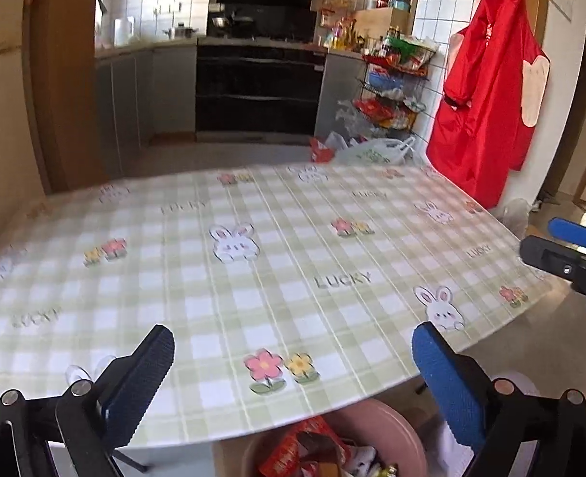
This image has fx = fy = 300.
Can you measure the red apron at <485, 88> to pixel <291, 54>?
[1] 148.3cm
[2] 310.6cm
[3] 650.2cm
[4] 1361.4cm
[1]
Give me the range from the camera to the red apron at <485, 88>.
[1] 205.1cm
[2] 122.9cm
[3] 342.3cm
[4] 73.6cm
[4]
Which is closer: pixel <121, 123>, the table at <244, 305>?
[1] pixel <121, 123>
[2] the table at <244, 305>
[2]
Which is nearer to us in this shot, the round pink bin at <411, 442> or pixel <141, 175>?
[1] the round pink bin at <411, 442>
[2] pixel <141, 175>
[1]
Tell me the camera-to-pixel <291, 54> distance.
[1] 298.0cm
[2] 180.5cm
[2]
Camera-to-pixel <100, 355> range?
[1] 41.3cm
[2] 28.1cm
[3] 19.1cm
[2]
